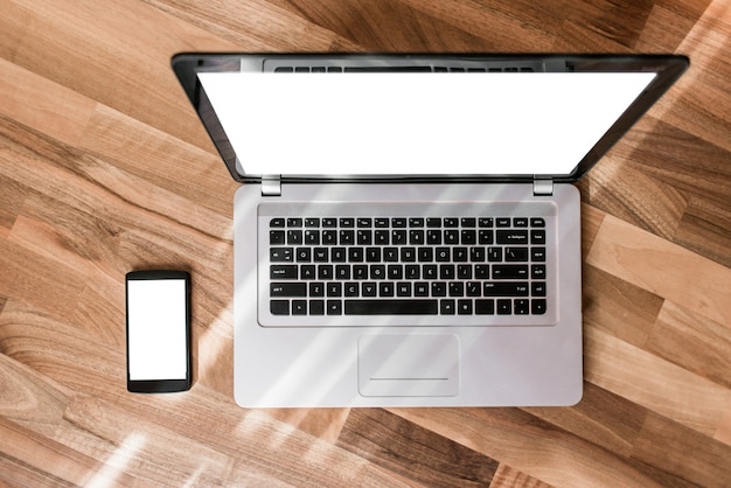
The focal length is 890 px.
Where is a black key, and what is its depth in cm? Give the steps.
Location: (391, 307)
Edge pixels: (345, 307), (438, 307)
Size in pixels = 438 - 345 = 93 px
Actual size ~ 9.1 cm
Distance = focal length * actual size / size in pixels = 890 * 9.1 / 93 = 87.1 cm
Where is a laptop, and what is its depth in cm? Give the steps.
Location: (410, 218)
Edge pixels: (235, 267), (687, 64)
Size in pixels = sqrt((687 - 235)**2 + (267 - 64)**2) = 495 px
Actual size ~ 48.0 cm
Distance = focal length * actual size / size in pixels = 890 * 48.0 / 495 = 86.3 cm
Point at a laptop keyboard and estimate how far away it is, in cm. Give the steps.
Location: (406, 265)
Edge pixels: (269, 265), (544, 265)
Size in pixels = 544 - 269 = 275 px
Actual size ~ 26.7 cm
Distance = focal length * actual size / size in pixels = 890 * 26.7 / 275 = 86.4 cm
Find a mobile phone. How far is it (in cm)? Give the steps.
Location: (158, 330)
Edge pixels: (158, 270), (159, 392)
Size in pixels = sqrt((159 - 158)**2 + (392 - 270)**2) = 122 px
Actual size ~ 12.2 cm
Distance = focal length * actual size / size in pixels = 890 * 12.2 / 122 = 89.0 cm
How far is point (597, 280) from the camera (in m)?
0.89
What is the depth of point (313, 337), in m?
0.86
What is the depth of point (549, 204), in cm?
86.9
